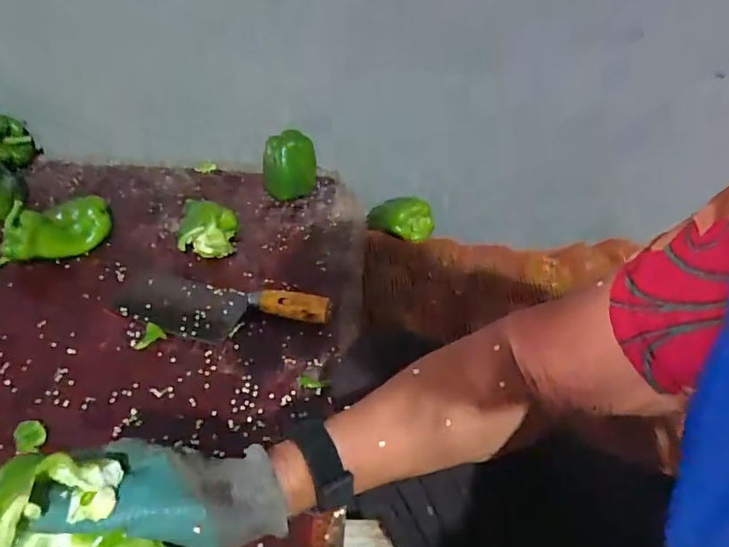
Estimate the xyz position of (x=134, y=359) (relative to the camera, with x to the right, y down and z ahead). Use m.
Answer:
(-0.247, 0.092, 0.551)

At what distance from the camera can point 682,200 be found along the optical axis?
0.787 meters

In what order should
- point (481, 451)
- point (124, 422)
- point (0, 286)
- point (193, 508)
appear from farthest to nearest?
1. point (0, 286)
2. point (124, 422)
3. point (481, 451)
4. point (193, 508)

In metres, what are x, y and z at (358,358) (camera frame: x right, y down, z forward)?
(-0.008, 0.093, 0.571)

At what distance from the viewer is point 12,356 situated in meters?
0.546

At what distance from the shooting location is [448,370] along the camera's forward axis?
0.361 m

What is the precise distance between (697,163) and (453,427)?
64.2 centimetres

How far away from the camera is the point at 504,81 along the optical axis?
0.606m

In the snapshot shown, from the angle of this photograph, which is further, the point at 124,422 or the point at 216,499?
the point at 124,422

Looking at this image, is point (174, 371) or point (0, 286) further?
point (0, 286)

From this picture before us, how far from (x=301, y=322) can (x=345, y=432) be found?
276 mm

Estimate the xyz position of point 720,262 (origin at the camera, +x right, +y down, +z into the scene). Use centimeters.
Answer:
(16.7, -0.5, 25.1)

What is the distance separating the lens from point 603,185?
765 millimetres

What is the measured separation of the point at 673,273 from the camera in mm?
275

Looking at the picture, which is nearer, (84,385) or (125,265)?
(84,385)

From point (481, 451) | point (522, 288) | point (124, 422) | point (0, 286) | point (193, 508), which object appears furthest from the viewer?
point (522, 288)

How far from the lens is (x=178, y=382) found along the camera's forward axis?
532 millimetres

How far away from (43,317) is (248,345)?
0.243 m

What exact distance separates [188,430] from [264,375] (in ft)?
0.310

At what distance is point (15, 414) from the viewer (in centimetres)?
49.3

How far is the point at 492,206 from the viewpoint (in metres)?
0.723

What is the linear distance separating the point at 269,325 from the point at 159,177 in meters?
0.348

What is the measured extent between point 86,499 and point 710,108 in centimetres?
83.5
